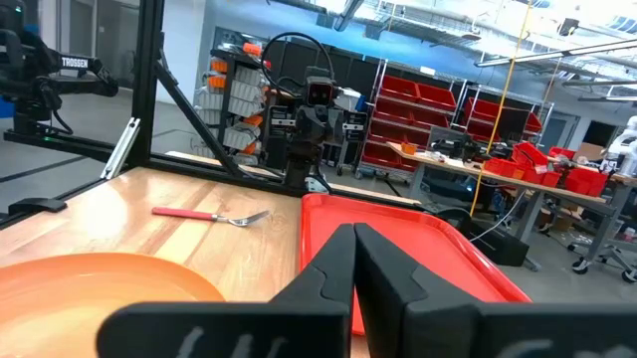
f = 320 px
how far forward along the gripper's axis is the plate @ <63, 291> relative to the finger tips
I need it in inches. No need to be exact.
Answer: 6 inches
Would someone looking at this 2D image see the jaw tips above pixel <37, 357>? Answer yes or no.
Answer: yes
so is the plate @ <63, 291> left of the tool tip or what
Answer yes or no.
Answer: yes
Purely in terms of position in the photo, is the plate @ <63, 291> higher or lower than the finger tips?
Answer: lower
